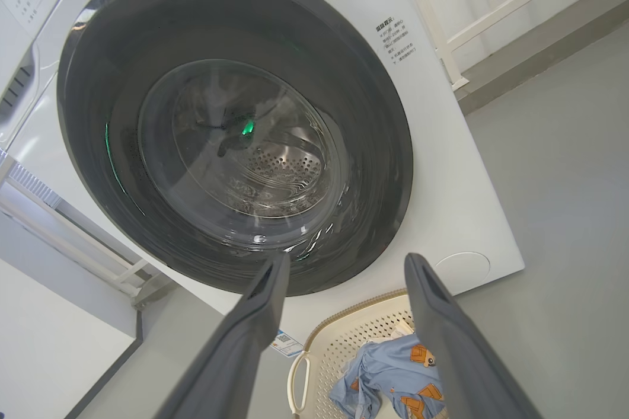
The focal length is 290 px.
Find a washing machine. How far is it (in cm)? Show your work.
Position in the image: (241, 126)
Edges: (29, 170), (485, 170)
Size in the image = 485 − 29 = 456 px
Actual size ≈ 68.8 cm
Distance from the camera = focal length × actual size ÷ size in the image = 290 × 68.8 ÷ 456 = 43.8 cm
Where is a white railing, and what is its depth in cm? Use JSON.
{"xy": [447, 45], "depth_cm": 101.3}
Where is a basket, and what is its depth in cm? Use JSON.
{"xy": [365, 322], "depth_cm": 55.0}
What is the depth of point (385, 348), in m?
0.466
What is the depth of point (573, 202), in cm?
57.4
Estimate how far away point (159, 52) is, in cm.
31.9
